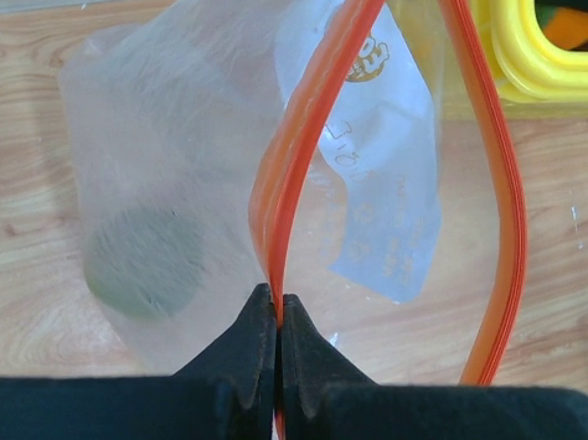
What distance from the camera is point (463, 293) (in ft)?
1.400

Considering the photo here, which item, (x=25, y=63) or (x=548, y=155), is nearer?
(x=25, y=63)

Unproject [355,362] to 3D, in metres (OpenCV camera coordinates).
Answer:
(0.052, 0.120, 0.404)

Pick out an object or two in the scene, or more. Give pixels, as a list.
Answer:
- bag (187, 125)

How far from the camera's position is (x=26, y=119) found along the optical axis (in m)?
0.346

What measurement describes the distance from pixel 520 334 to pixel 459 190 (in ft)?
0.476

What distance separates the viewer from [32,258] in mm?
347

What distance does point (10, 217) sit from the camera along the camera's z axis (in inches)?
13.52

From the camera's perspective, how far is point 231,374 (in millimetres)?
81

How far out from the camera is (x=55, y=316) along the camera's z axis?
1.149 ft

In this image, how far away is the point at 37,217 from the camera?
13.69 inches

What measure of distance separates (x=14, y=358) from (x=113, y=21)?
0.259 m

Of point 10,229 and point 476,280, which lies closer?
point 10,229

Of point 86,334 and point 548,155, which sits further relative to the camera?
point 548,155

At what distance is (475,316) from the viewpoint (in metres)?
0.429

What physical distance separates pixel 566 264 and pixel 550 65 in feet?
1.130

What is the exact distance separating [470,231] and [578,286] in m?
0.126

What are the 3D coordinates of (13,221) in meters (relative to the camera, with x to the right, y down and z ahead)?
(-0.204, 0.001, 0.344)
